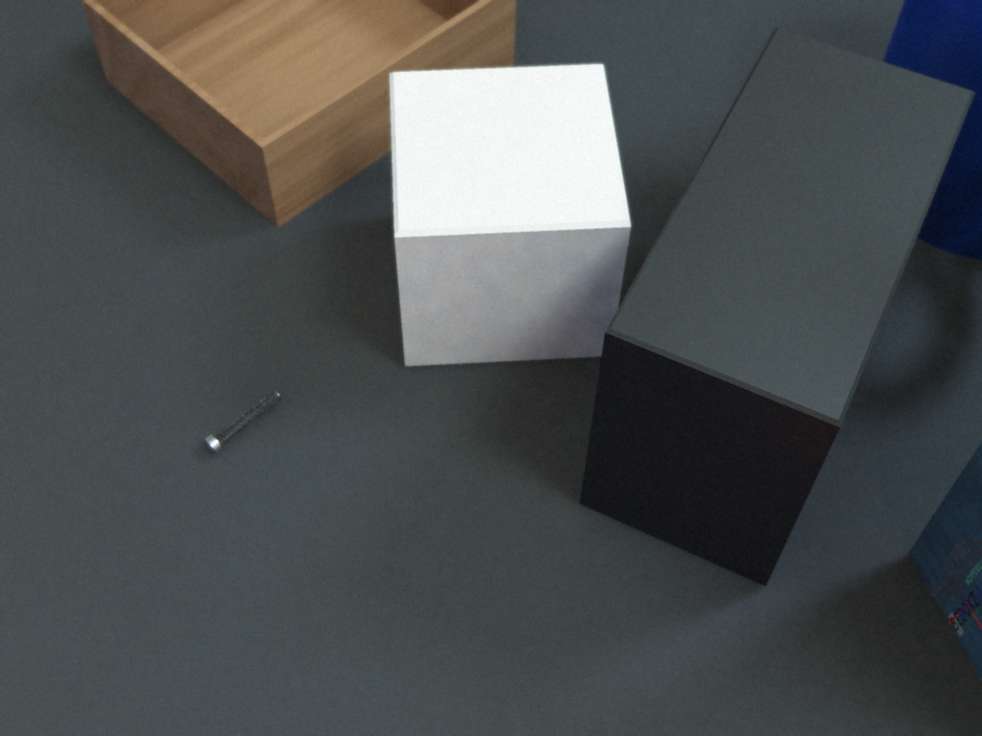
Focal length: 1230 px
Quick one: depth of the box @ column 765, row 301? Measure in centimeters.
24.2 centimeters
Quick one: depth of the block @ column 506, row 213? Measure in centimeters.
27.8 centimeters
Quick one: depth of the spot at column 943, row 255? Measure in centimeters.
34.2 centimeters
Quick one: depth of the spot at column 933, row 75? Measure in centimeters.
31.0 centimeters
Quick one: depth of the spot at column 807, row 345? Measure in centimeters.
23.6 centimeters
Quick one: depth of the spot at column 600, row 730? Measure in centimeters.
26.6 centimeters
